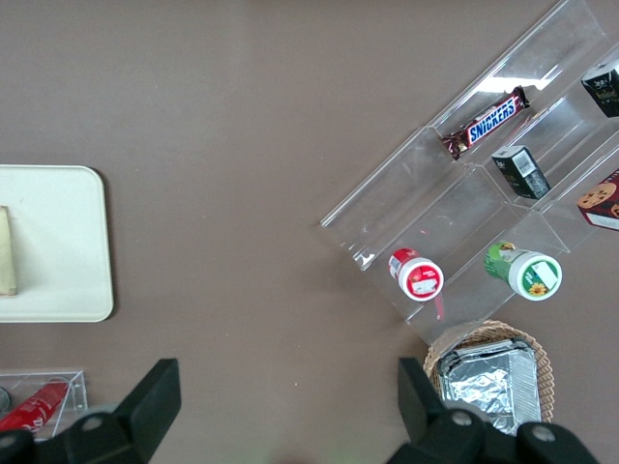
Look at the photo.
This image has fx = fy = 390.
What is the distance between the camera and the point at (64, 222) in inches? 24.1 inches
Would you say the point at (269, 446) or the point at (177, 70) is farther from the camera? The point at (269, 446)
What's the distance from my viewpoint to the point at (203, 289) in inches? 25.1 inches
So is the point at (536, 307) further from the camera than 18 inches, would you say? Yes
